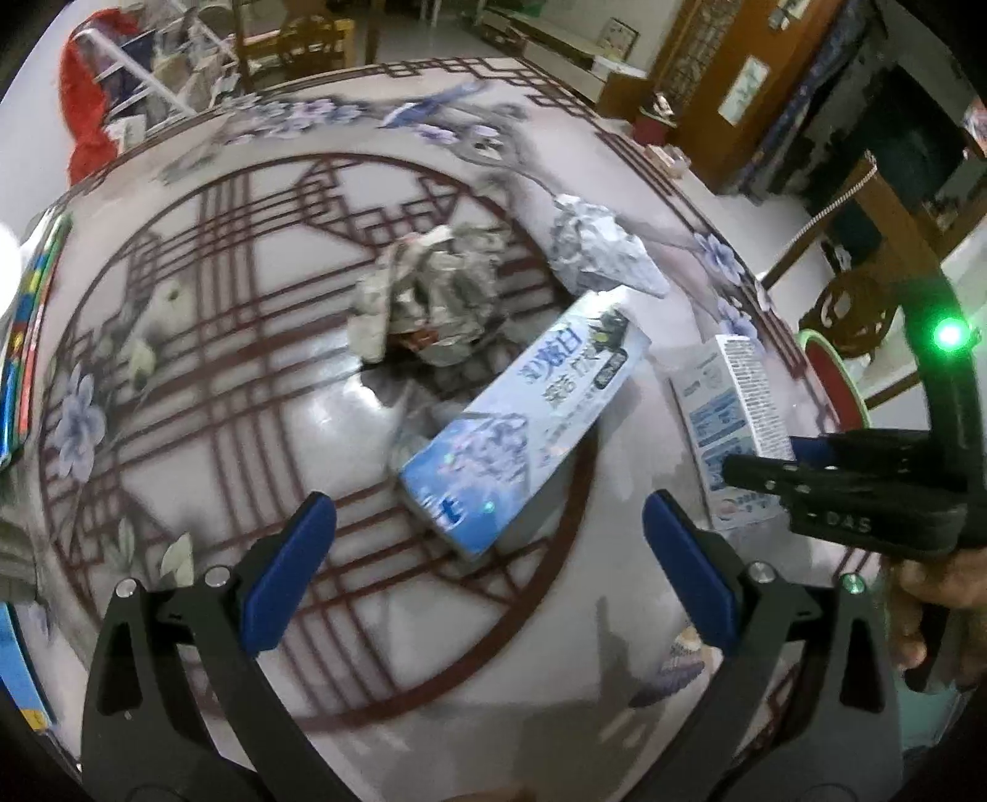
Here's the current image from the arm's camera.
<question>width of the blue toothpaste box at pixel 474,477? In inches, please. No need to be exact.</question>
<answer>2</answer>
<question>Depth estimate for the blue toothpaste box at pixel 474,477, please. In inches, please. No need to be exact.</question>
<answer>6</answer>
